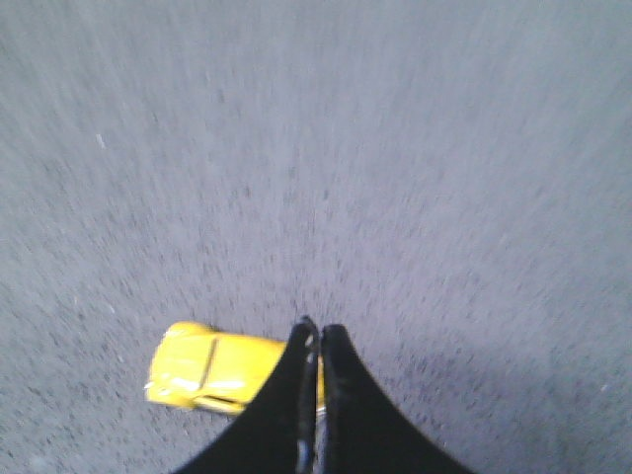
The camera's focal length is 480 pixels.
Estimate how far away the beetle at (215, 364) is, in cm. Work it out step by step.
Real size ≈ 4.5 cm
Opposite edges: (206, 408), (223, 331)
Size in pixels = √((223 − 206)² + (408 − 331)²) = 79 px
Depth = focal length × real size ÷ size in pixels = 480 × 4.5 ÷ 79 = 27.3 cm
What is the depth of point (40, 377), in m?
0.29
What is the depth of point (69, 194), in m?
0.36
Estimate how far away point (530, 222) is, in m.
0.38
